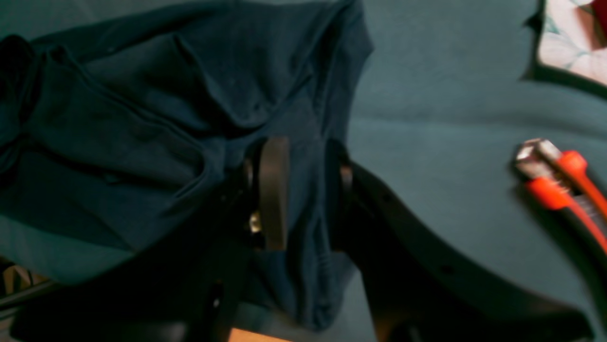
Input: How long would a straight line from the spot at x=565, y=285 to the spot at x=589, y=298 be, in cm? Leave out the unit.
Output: 1.7
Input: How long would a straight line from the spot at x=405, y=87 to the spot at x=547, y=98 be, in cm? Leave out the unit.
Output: 8.5
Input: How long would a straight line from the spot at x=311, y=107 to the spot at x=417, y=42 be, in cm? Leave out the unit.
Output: 8.4
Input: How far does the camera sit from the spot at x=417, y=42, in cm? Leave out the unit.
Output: 16.6
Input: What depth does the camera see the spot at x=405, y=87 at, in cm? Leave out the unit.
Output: 16.8
